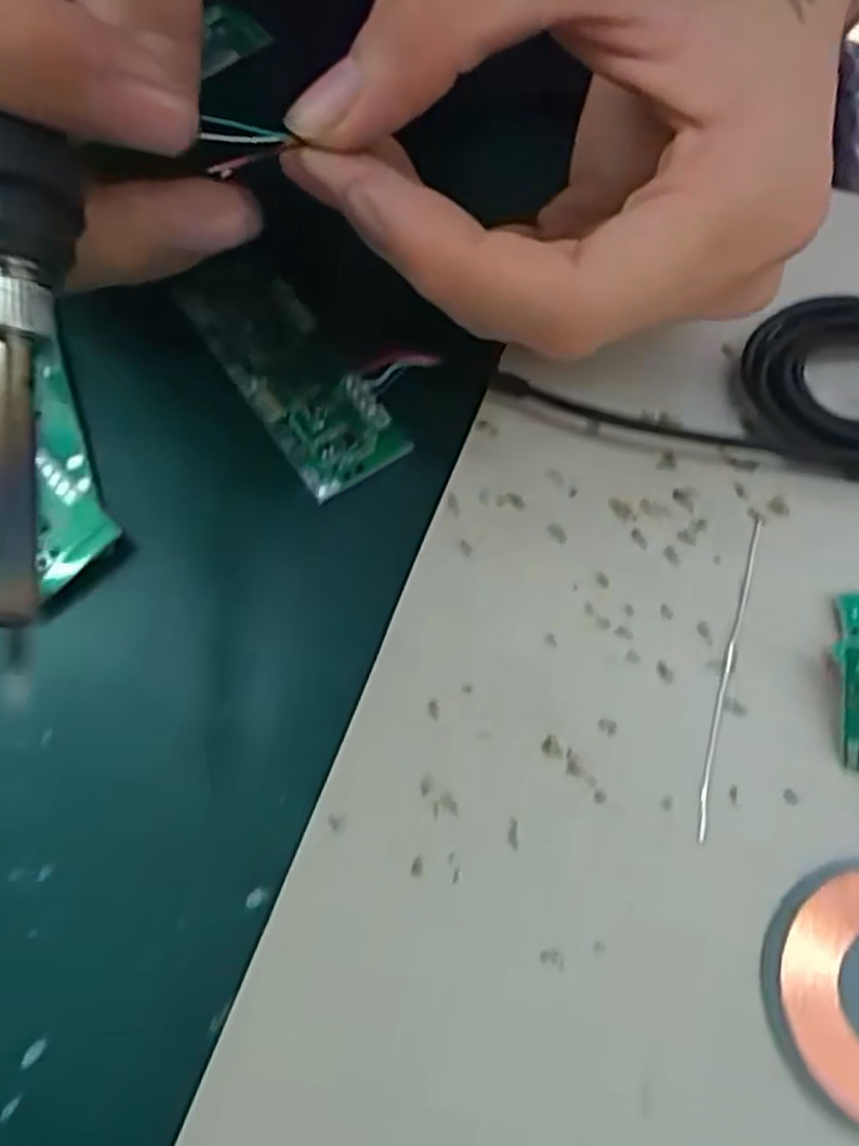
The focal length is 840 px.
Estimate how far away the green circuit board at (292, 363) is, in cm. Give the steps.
Endpoints: (212, 262), (366, 480)
Physical span ≈ 6.5 cm
Span in pixels = √((366 − 212)² + (480 − 262)²) = 267 px
Distance from the camera = focal length × physical span ÷ span in pixels = 840 × 6.5 ÷ 267 = 20.4 cm
